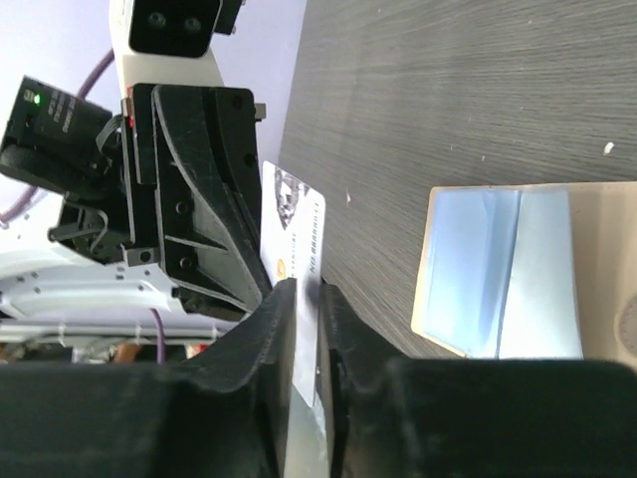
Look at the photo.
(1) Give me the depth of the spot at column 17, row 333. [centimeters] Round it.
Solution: Roughly 61 cm
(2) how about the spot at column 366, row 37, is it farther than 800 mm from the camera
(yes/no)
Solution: No
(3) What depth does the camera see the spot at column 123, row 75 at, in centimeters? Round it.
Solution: Roughly 22 cm
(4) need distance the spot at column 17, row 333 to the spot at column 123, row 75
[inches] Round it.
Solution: Roughly 22 in
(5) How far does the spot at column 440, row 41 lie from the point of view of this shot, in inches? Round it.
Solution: Roughly 13 in
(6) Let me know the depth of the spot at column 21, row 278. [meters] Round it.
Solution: Roughly 0.45 m
